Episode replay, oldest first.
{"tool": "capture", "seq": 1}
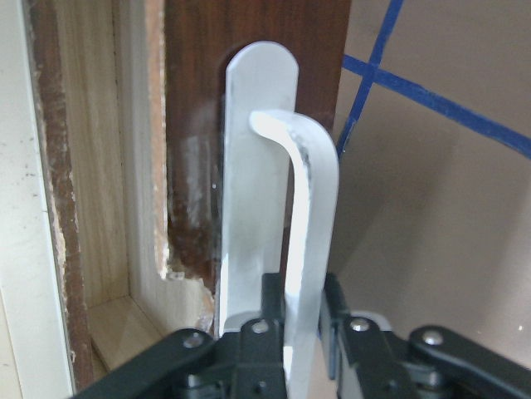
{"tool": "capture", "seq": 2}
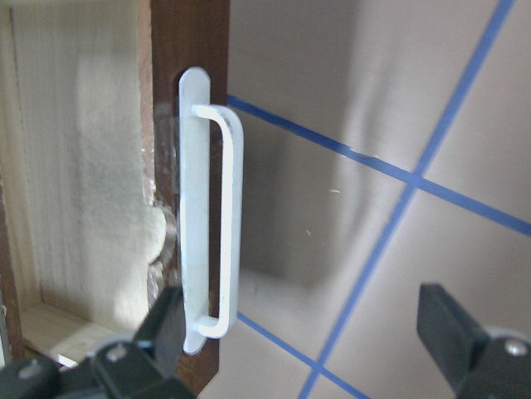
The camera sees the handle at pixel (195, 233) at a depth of 22.9 cm.
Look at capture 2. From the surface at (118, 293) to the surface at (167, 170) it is 17.9 cm.
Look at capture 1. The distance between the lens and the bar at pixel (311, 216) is 12.1 cm.
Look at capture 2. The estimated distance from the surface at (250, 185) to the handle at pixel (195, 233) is 19.5 cm.
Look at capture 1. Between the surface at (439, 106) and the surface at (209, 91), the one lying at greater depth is the surface at (439, 106).
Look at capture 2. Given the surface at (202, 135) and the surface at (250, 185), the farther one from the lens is the surface at (250, 185).
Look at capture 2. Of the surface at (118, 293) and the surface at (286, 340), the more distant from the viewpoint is the surface at (286, 340).
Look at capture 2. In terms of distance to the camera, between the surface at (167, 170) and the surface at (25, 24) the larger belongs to the surface at (25, 24).
